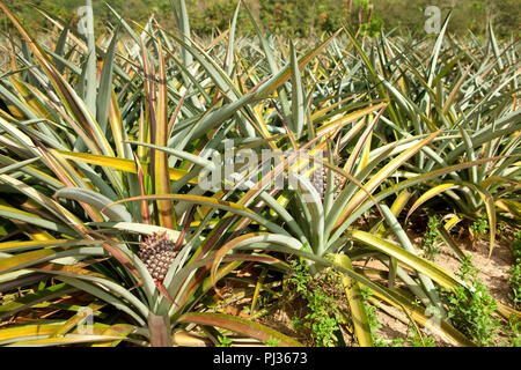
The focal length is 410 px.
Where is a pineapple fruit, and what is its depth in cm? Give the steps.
Position in the image: (158, 254)
Endpoints: (156, 232), (158, 281)
Span in the image = sqrt((158 - 156)**2 + (281 - 232)**2) = 49 px
Actual span ~ 11.2 cm
Depth = focal length * actual span / span in the image = 410 * 11.2 / 49 = 93.7 cm
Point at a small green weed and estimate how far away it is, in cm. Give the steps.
Position in the image: (317, 308)
Endpoints: (295, 260), (331, 346)
Span in the image = sqrt((331 - 295)**2 + (346 - 260)**2) = 93 px
Actual span ~ 22.9 cm
Depth = focal length * actual span / span in the image = 410 * 22.9 / 93 = 101.0 cm
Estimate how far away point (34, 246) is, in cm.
86.4
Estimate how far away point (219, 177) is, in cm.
98.4
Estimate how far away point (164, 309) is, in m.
0.957
